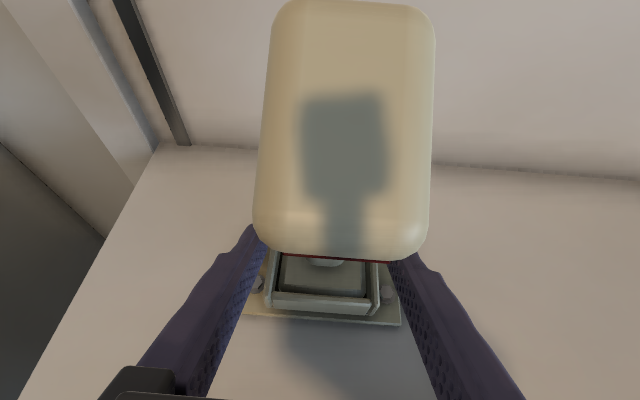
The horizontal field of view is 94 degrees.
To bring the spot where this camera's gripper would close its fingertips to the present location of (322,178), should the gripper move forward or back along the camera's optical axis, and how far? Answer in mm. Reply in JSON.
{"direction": "back", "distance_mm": 82}

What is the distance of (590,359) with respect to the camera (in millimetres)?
192

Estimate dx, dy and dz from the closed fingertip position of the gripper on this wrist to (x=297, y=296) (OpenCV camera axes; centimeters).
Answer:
(-1.8, 3.5, 1.4)

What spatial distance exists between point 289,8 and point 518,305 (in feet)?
0.768

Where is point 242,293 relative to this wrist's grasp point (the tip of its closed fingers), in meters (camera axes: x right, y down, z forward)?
(-0.034, 0.012, -0.053)

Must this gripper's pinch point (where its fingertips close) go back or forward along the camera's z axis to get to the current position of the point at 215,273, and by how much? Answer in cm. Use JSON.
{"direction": "back", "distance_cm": 5.5}

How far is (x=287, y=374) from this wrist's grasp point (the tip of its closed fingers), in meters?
0.085

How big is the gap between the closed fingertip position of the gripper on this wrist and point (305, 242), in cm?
8.2

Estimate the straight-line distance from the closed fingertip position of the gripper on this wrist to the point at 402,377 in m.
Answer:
0.097

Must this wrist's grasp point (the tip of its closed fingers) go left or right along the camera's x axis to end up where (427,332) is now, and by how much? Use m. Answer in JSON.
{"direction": "right", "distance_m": 0.032}

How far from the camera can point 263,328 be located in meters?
0.193

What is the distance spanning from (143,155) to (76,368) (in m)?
0.181

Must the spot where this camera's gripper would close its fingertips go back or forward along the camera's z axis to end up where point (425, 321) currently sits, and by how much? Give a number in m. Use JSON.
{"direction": "back", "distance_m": 0.066}

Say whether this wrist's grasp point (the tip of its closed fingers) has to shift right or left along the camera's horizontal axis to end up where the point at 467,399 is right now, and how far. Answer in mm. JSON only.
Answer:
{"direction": "right", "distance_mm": 32}

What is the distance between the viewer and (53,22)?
189 millimetres

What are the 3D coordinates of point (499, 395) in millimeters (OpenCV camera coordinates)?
(43, 47, 72)

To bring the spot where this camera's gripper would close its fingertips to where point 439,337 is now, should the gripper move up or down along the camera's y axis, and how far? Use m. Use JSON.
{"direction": "down", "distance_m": 0.018}

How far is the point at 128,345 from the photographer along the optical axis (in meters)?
0.183

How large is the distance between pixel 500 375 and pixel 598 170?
0.311m

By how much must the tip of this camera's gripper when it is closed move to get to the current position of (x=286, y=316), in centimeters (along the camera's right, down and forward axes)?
(-2.6, 5.3, 2.9)
